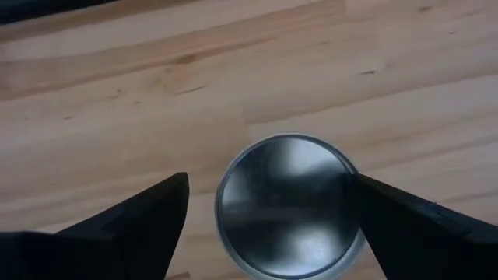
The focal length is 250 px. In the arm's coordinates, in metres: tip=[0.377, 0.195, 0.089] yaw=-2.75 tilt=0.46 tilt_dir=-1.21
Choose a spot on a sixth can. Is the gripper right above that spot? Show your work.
Sixth can: pixel (285, 204)
Where the gripper would land: (273, 186)
Offset right in the picture ~ 0.005 m
Offset up in the picture ~ -0.007 m
Picture right, in the arm's axes = (cos(yaw), sin(yaw)) = (cos(-2.75), sin(-2.75)) = (-0.924, -0.382)
Picture up, in the arm's axes = (-sin(yaw), cos(yaw)) = (0.382, -0.924)
Move = offset right * picture right + offset up * picture up = 0.005 * (-0.924, -0.382) + (-0.007) * (0.382, -0.924) = (-0.007, 0.005) m
New position = tip + move = (0.377, 0.195) + (-0.007, 0.005) = (0.370, 0.200) m
Length of the move = sqrt((-0.007)**2 + 0.005**2) = 0.009 m
Lined up (within 0.02 m)? 0.009 < 0.02, so yes
